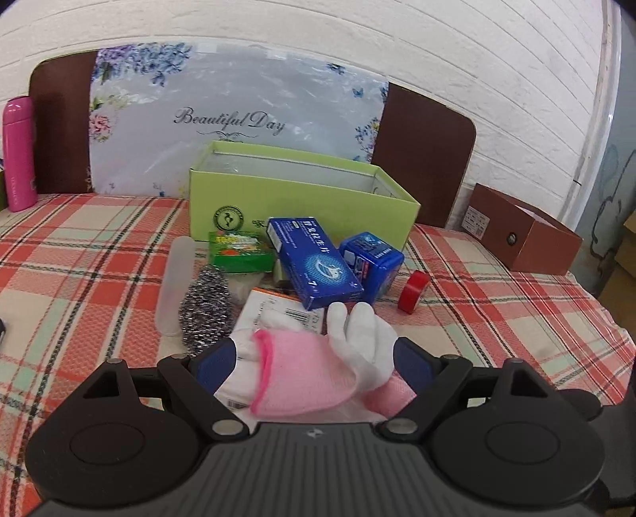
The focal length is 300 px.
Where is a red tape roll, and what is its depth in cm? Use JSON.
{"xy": [418, 280], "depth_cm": 29.3}
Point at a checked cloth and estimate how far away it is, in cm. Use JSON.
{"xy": [82, 261], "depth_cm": 24.9}
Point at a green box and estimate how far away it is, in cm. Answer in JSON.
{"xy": [241, 185], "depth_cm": 29.8}
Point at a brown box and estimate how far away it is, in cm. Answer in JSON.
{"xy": [520, 234], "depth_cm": 43.7}
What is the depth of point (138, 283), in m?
0.249
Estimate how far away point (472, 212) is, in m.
0.556
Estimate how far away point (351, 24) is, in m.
0.352
